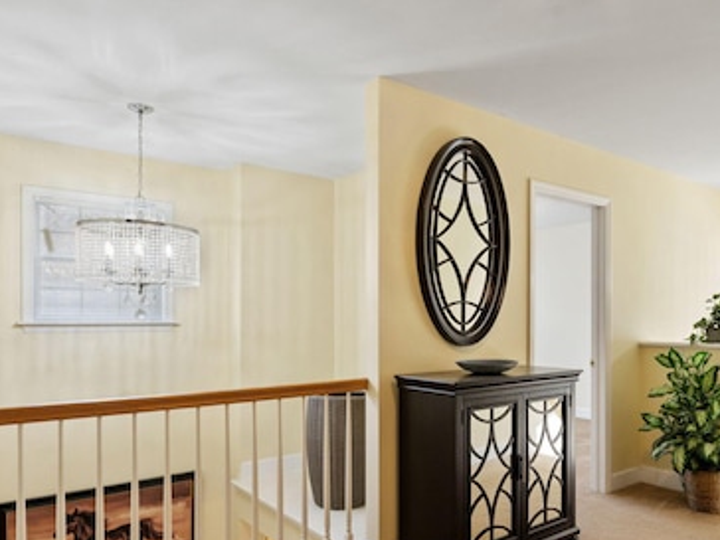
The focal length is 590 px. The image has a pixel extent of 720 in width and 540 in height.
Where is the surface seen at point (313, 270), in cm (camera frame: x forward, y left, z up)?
(500, 35, -1)

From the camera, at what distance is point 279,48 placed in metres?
2.74

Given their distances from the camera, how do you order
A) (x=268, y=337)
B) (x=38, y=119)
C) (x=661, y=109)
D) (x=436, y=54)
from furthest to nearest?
(x=268, y=337), (x=38, y=119), (x=661, y=109), (x=436, y=54)

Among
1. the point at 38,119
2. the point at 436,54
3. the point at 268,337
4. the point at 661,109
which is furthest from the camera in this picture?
the point at 268,337

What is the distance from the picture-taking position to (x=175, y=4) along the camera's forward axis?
8.00ft

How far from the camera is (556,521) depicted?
288 cm

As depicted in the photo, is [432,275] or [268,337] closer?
[432,275]

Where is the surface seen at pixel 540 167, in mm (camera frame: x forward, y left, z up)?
(3604, -1130, 634)

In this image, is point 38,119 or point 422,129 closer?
point 422,129

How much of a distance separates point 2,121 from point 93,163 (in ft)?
1.98

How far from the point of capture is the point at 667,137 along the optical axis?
361 centimetres

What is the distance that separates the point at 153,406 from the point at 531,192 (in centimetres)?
236

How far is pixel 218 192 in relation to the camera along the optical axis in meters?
4.86

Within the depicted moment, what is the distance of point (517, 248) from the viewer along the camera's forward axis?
11.3 feet

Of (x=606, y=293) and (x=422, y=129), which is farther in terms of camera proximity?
(x=606, y=293)

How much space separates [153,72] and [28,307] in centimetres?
194

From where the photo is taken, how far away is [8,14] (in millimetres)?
2604

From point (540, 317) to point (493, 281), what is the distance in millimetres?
3997

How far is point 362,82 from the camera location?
9.95 ft

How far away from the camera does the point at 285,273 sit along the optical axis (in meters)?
4.88

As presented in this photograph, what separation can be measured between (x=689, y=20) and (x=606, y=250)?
1.97 meters

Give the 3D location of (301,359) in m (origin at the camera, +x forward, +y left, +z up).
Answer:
(4.87, 0.44, -0.73)

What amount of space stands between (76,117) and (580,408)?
17.5ft
